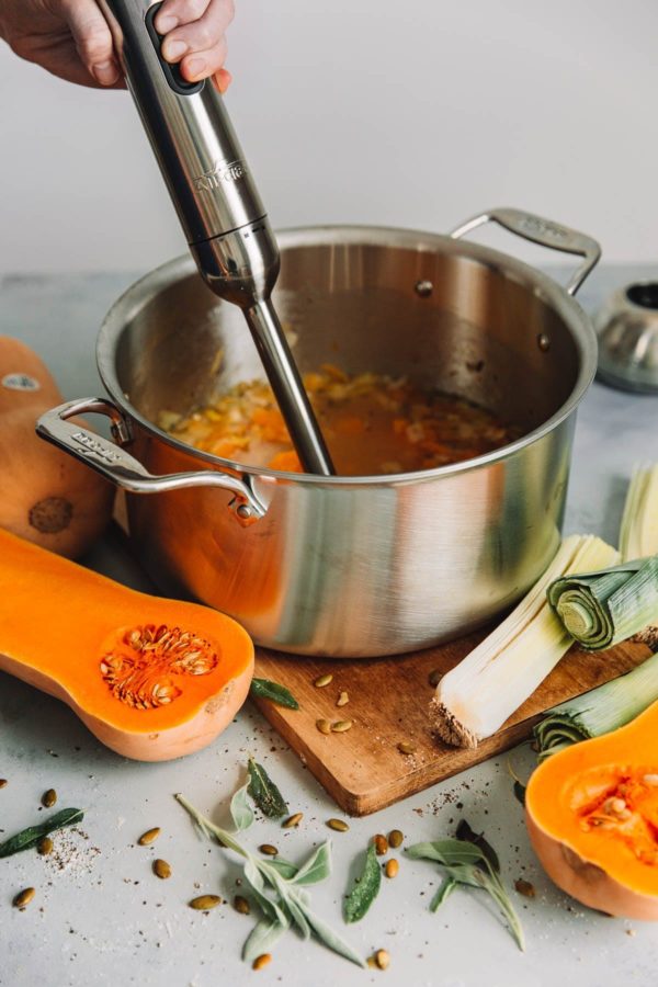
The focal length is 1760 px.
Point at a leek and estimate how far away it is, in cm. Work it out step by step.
Pixel: (511, 654)
Edge pixels: (445, 739), (599, 540)
Apparent span = sqrt((599 - 445)**2 + (739 - 540)**2) = 252 px
Physical span ~ 12.5 cm
Distance = focal length * physical span / apparent span = 1760 * 12.5 / 252 = 87.3 cm
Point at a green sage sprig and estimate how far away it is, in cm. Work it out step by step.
Pixel: (276, 887)
Edge pixels: (180, 795), (358, 964)
Apparent span = sqrt((358 - 180)**2 + (964 - 795)**2) = 245 px
Physical span ~ 11.1 cm
Distance = focal length * physical span / apparent span = 1760 * 11.1 / 245 = 79.7 cm
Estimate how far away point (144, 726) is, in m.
0.816
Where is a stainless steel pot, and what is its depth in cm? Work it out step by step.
Pixel: (363, 521)
Edge pixels: (131, 499), (591, 367)
Apparent span = sqrt((591 - 131)**2 + (499 - 367)**2) = 479 px
Physical span ~ 24.5 cm
Distance = focal length * physical span / apparent span = 1760 * 24.5 / 479 = 90.0 cm
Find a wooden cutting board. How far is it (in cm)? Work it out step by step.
Pixel: (400, 713)
Edge pixels: (269, 717), (650, 651)
Apparent span = sqrt((650 - 269)**2 + (717 - 651)**2) = 387 px
Physical span ~ 19.2 cm
Distance = focal length * physical span / apparent span = 1760 * 19.2 / 387 = 87.3 cm
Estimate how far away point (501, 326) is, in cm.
103.9
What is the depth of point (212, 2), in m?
0.881
